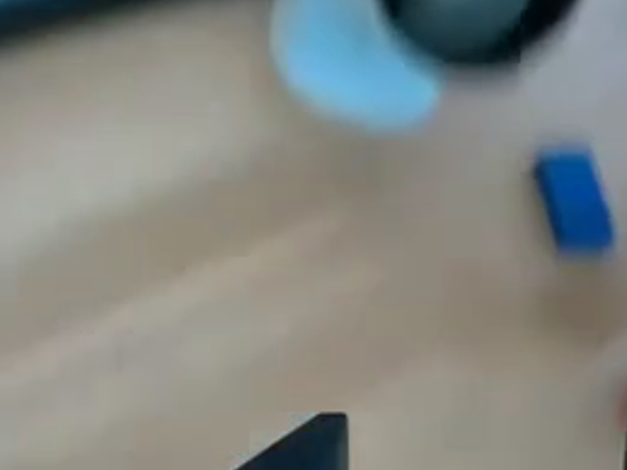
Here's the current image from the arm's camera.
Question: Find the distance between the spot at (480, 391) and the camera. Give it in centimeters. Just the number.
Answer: 39.3

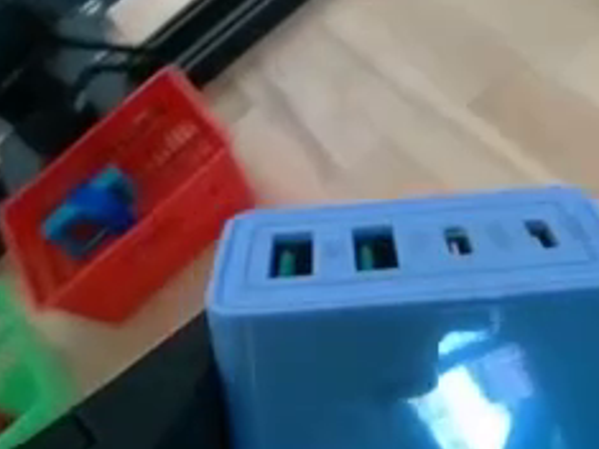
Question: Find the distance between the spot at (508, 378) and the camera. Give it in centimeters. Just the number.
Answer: 8.7

